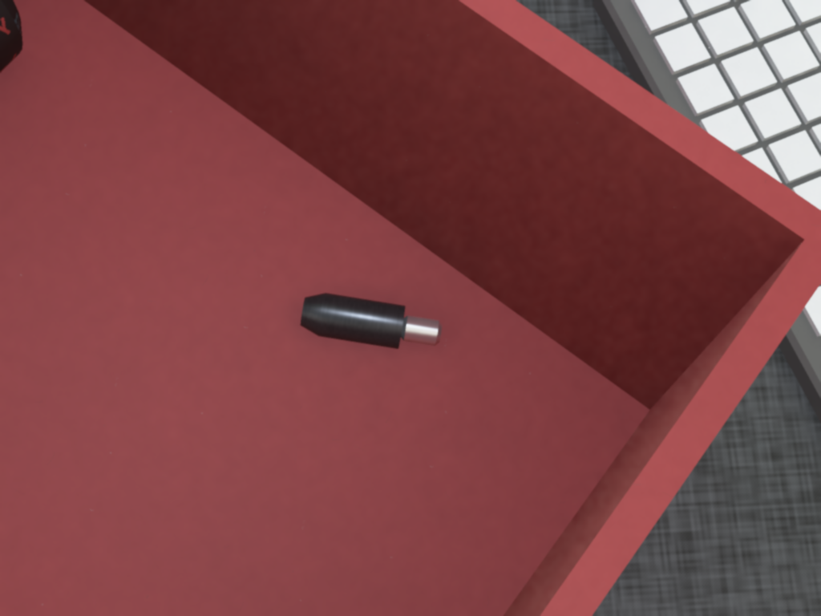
Find the distance between the plug located at (366, 322) and the camera. Give it in metres. Just the number.

0.505

Estimate the distance between the camera and pixel (428, 15). Give it in metres. Just the number.

0.393

From this vantage point, how far off is pixel (743, 277) in metres? Just the number.

0.397

Which is closest to the camera between pixel (653, 381) and pixel (573, 149)?

pixel (573, 149)

What's the range from the camera to pixel (57, 10) in metres? Just the number.

0.553

